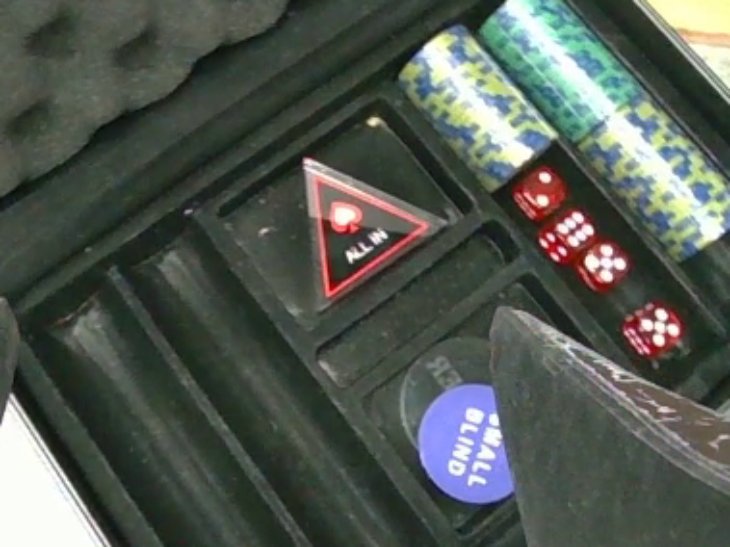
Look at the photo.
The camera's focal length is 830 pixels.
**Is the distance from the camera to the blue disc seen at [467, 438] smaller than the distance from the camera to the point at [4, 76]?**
No

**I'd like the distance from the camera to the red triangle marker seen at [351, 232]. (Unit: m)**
0.373

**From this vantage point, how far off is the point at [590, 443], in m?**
0.106

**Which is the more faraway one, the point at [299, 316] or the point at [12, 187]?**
point at [299, 316]

